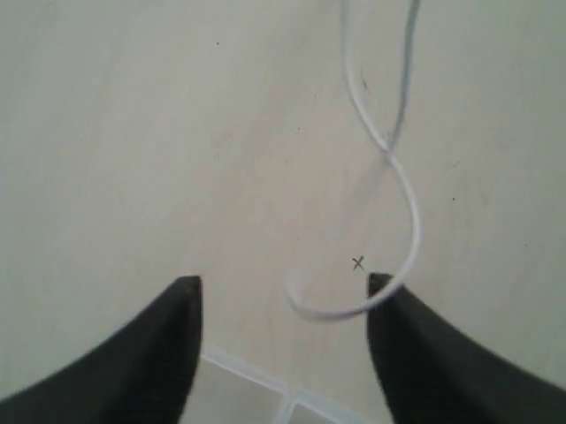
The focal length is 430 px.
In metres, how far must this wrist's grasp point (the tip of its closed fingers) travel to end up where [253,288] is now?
0.145

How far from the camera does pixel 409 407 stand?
86 millimetres

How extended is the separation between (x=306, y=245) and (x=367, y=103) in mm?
92

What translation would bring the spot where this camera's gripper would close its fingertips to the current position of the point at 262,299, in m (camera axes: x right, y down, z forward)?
(-0.013, 0.032, 0.141)

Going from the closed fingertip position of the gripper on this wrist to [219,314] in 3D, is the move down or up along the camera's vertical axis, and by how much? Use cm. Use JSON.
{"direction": "down", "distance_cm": 4.1}

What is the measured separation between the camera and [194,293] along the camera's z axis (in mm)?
103

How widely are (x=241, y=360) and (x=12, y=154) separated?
0.183m

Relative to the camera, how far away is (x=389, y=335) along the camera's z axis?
0.097 metres

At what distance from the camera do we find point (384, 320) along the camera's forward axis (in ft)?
0.328

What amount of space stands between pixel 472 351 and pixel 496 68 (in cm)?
22.8

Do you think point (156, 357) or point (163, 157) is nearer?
point (156, 357)

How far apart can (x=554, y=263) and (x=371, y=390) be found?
0.441ft

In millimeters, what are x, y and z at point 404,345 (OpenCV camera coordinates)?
(25, 31, 89)

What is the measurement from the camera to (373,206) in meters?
0.262

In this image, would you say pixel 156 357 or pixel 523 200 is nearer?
pixel 156 357

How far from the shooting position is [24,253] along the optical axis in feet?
0.851

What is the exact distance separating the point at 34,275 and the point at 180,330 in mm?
209

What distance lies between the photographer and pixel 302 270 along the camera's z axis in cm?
26.1

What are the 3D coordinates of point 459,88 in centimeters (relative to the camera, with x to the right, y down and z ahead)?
(10.6, -6.2, 26.2)

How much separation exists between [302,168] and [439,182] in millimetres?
83

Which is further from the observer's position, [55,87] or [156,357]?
[55,87]

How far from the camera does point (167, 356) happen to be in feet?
0.275

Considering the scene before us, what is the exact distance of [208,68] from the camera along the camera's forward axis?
0.261 metres

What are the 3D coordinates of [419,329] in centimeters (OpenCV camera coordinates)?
(2.8, 2.8, 9.0)

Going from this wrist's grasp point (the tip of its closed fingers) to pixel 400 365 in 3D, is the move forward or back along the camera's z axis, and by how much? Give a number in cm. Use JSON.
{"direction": "back", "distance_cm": 2.9}
